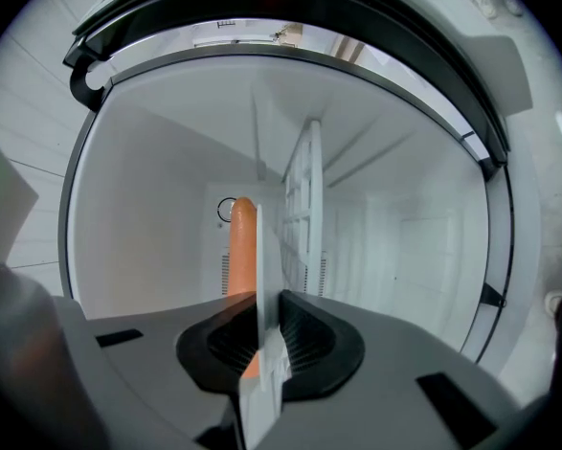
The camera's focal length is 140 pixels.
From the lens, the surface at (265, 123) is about 9.8 centimeters away.
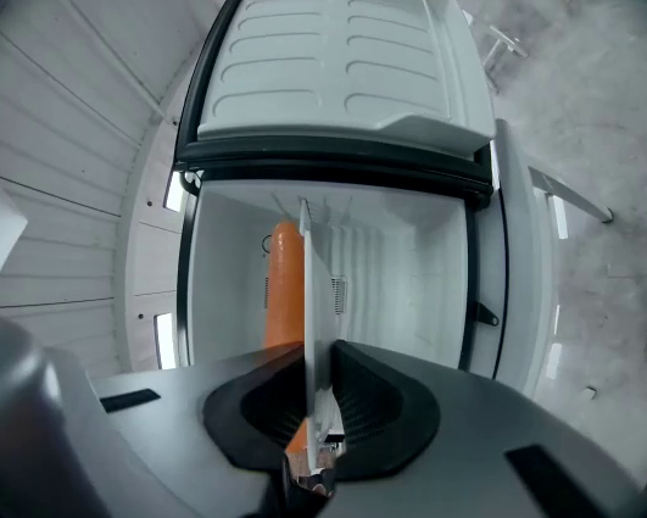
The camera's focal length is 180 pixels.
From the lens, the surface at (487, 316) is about 21.1 centimeters away.
